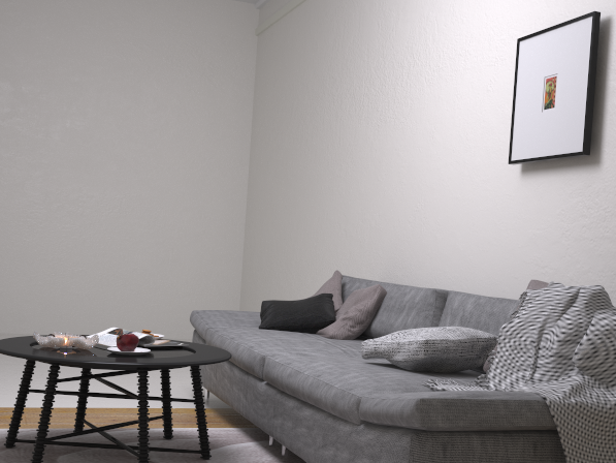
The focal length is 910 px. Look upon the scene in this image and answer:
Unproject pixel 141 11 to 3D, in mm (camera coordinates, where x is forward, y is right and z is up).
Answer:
(8490, -1515, 1997)

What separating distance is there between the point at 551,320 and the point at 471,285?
1.53 meters

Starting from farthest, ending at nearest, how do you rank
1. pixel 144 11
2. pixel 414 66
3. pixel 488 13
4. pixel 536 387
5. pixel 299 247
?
pixel 144 11
pixel 299 247
pixel 414 66
pixel 488 13
pixel 536 387

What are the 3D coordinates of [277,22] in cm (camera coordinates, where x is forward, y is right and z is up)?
(824, -27, 186)

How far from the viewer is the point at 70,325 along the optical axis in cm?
827

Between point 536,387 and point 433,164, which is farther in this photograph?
point 433,164

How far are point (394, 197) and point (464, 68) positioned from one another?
102 cm

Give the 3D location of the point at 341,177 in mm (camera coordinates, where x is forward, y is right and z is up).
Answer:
(6442, 233, 379)

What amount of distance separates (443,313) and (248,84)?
16.8ft

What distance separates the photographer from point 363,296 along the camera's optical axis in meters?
4.75

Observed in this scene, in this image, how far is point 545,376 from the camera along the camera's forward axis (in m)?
2.94

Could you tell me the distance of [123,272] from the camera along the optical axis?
27.6 feet

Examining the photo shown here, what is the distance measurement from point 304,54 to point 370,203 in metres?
2.01

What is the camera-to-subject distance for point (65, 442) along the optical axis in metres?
3.68

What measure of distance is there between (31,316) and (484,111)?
16.6 feet

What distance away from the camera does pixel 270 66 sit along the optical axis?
8.33m

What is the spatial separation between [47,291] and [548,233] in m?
5.44

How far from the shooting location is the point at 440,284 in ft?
16.1

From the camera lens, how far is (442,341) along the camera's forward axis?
3361 mm

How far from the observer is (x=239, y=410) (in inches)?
166

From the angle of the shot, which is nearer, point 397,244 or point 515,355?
point 515,355

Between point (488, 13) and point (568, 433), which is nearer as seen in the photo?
point (568, 433)

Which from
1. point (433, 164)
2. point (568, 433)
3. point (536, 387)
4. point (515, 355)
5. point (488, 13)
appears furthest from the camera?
point (433, 164)
